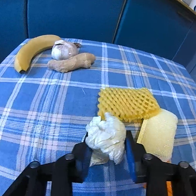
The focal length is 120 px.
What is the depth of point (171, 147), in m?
0.14
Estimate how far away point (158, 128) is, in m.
0.15
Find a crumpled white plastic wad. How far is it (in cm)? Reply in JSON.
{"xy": [105, 137], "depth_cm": 9.7}
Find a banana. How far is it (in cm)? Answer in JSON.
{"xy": [35, 49], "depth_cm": 20.3}
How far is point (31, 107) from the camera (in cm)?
14.6
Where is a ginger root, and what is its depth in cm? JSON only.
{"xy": [72, 63], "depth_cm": 19.8}
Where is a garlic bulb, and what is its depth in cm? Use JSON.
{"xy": [63, 49], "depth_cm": 20.2}
